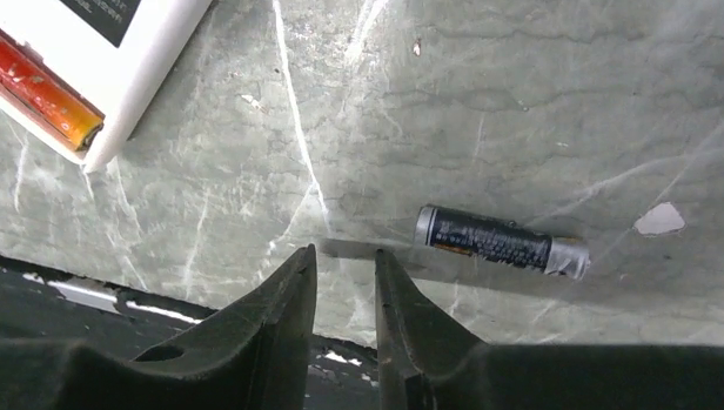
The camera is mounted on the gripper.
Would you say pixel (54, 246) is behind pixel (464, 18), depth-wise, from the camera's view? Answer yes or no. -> Yes
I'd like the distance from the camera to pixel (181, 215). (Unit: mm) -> 167
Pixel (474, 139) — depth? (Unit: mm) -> 119
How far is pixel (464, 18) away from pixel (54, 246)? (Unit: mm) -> 182
